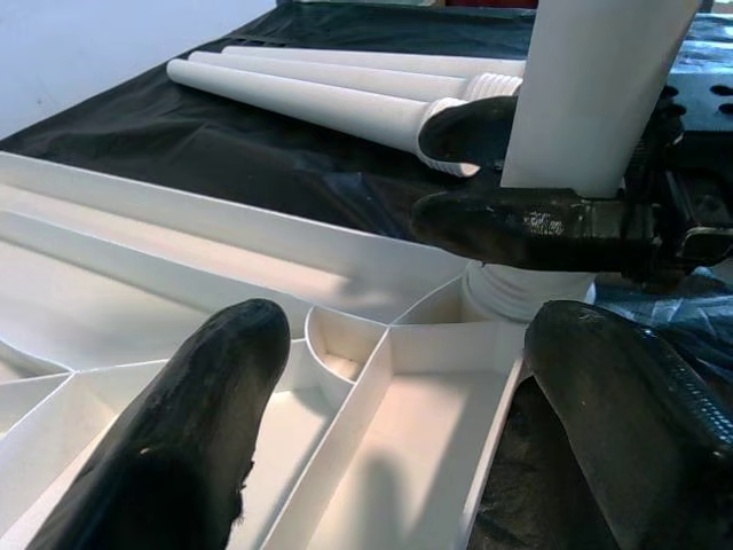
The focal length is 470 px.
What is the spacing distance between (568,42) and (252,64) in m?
0.398

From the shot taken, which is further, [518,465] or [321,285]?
[321,285]

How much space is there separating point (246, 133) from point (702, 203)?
350 mm

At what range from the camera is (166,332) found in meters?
0.228

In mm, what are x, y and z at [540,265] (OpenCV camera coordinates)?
(53, -3, 147)

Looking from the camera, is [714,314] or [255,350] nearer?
[255,350]

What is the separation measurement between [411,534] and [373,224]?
0.573 feet

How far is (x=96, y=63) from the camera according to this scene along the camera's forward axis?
0.581 m

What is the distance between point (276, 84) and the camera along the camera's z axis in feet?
1.348

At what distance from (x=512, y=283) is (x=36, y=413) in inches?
7.98

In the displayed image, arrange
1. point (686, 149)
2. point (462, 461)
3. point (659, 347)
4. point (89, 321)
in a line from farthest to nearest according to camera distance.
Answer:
point (89, 321) → point (462, 461) → point (686, 149) → point (659, 347)

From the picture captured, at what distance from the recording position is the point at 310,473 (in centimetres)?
15.4

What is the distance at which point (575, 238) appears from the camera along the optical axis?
140 mm

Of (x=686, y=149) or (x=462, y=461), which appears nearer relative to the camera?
(x=686, y=149)

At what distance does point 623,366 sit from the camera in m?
0.071

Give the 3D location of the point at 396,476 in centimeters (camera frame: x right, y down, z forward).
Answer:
(0.9, 7.2, 16.7)

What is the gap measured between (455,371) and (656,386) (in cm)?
13.2

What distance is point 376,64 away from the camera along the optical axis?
1.284 feet

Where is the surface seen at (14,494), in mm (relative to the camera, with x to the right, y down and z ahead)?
(-136, 83, 176)

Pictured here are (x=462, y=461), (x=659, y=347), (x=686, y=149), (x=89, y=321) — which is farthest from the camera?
(x=89, y=321)

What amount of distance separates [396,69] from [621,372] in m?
0.359

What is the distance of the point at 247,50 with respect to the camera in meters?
0.482

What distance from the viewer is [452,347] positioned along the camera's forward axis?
191mm
